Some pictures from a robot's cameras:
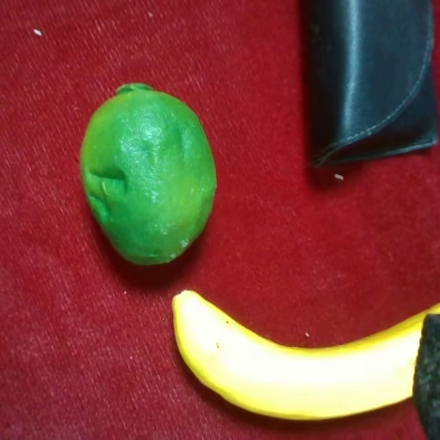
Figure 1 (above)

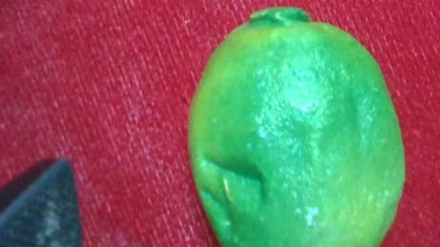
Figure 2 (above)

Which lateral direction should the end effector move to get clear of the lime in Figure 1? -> right
